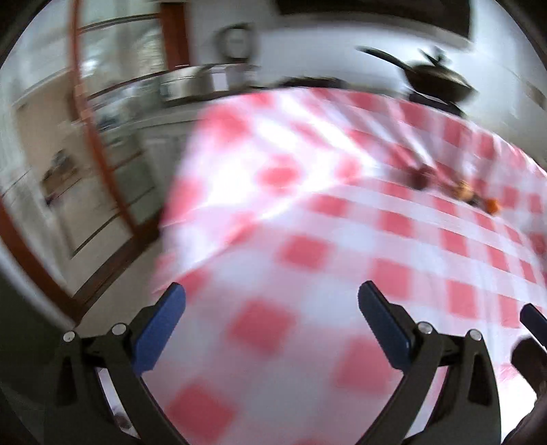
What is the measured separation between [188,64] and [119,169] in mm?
848

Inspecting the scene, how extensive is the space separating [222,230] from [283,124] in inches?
7.25

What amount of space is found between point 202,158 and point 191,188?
3.8 cm

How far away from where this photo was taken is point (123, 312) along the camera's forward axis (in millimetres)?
915

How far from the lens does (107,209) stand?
5.775 ft

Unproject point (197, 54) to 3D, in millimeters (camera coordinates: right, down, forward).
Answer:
(-499, -1135, 988)

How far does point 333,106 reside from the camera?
0.41 m

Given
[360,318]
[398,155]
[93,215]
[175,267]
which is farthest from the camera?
[93,215]

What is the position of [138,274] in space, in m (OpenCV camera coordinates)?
(-0.864, 0.313, 1.135)

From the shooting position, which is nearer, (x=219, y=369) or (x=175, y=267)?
(x=219, y=369)

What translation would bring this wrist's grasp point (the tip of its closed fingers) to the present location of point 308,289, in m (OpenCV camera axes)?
(0.039, 0.036, 0.091)

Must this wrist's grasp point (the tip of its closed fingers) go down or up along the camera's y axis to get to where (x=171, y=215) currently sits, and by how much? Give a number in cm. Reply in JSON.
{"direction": "up", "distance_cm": 4.6}

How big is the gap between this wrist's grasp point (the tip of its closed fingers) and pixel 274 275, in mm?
112

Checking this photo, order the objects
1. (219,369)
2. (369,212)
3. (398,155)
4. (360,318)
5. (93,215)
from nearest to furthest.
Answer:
(219,369) → (360,318) → (369,212) → (398,155) → (93,215)

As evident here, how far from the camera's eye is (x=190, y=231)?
0.764ft

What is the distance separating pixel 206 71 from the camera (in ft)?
2.45

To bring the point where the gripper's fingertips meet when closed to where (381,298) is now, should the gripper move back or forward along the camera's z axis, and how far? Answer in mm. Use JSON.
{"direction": "back", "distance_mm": 45}

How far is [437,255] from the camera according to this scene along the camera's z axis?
23.3cm

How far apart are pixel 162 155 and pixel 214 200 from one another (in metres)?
0.91

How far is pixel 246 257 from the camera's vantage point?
0.866ft

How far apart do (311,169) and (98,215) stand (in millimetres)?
2382

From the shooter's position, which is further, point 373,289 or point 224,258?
point 224,258

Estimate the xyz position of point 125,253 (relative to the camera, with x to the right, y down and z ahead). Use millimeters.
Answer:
(-1068, 203, 1252)

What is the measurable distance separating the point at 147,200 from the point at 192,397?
1.50m

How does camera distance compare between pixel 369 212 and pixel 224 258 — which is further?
pixel 369 212

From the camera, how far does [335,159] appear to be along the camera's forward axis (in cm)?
35.1

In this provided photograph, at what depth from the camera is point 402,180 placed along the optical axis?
0.39 meters
